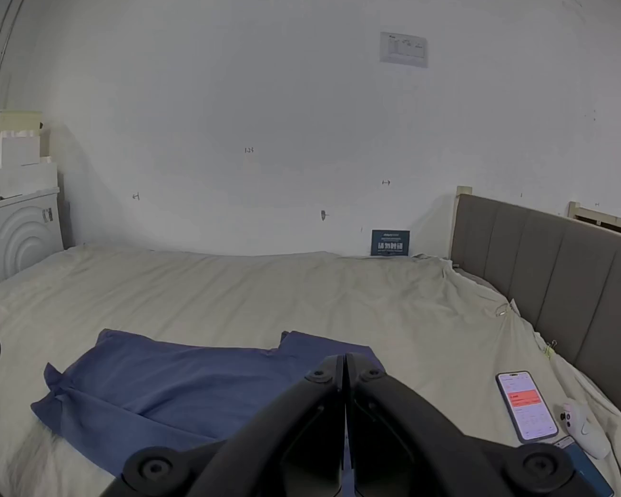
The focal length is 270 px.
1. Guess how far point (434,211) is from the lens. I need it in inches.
~44.8 inches
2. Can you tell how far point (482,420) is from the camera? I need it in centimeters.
~31.8 centimeters
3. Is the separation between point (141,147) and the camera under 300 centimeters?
yes
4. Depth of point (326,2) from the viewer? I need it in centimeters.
~89.8 centimeters
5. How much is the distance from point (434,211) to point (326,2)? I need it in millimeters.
~1116 millimeters
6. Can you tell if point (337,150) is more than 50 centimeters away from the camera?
yes
